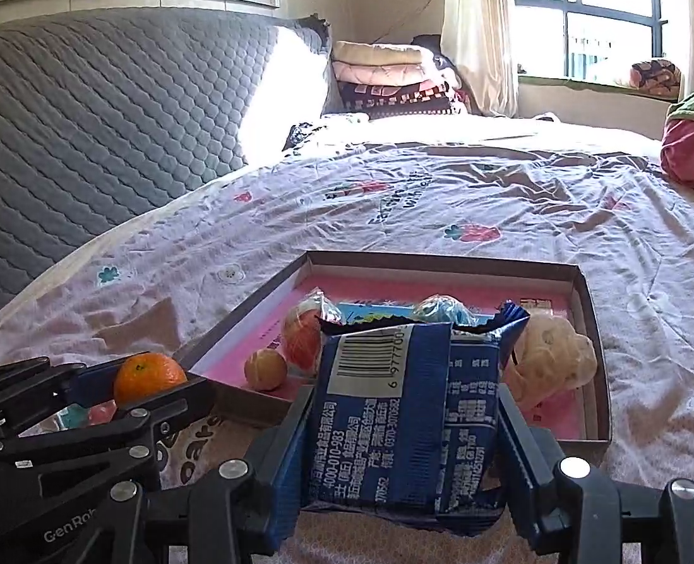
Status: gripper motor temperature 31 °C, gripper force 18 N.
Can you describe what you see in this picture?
A gripper holds a blue printed packet in front of a shallow open box of small items on a bed, with a quilted headboard, folded bedding and a bright window behind.

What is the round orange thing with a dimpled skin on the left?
It looks like a small orange citrus fruit, such as a mandarin.

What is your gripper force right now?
My gripper force is 18 N.

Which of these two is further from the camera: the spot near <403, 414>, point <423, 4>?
point <423, 4>

